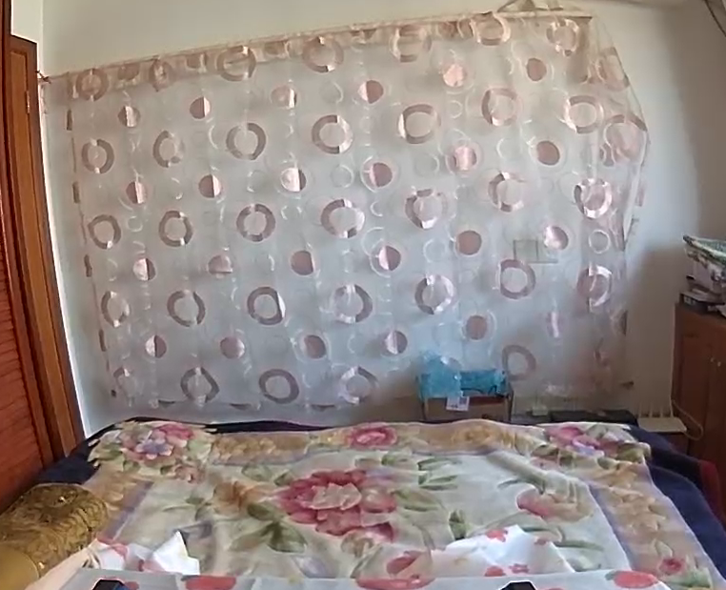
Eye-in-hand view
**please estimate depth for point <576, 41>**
1.94 m

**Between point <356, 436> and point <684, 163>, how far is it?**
1.60 m

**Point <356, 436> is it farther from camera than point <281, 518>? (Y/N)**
Y

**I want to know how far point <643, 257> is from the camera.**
2.02 m

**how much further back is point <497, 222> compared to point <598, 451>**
0.75 m

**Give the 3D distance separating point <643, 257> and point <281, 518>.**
1.64 m

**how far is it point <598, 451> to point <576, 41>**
1.48 m

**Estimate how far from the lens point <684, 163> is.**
1.97 m

